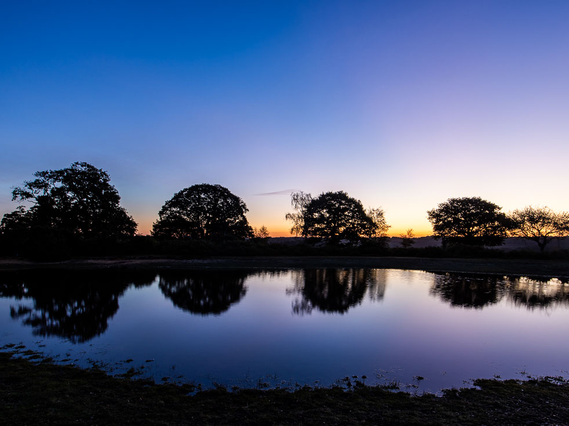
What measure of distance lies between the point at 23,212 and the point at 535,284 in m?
62.6

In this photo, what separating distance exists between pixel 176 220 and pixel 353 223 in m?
32.2

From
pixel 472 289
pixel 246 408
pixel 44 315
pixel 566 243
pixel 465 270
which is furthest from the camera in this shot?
pixel 566 243

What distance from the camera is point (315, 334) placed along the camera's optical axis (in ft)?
41.8

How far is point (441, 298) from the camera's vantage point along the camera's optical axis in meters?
21.1

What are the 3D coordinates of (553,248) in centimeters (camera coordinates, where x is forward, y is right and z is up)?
(4771, 3877, -519)

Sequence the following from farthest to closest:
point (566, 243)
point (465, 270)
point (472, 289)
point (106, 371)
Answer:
point (566, 243), point (465, 270), point (472, 289), point (106, 371)

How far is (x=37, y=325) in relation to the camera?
13.7 meters

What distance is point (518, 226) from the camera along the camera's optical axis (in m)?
53.6

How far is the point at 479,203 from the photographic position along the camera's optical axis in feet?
188

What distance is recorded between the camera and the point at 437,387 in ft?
25.4

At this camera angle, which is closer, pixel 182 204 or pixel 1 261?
pixel 1 261

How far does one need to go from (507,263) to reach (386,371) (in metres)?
40.0

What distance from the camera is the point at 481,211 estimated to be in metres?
56.3

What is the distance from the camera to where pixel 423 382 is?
26.6 feet

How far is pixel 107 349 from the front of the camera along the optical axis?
35.1 ft

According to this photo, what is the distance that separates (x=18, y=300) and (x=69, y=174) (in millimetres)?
36784

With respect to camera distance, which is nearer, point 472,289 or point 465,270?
point 472,289

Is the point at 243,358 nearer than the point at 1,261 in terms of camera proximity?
Yes

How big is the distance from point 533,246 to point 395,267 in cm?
3248

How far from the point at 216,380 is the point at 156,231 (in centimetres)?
5694

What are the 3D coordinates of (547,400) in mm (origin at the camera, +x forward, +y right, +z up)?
(6708, 5335, -3811)

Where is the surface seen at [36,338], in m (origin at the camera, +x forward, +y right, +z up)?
(11.75, -8.93, -4.52)
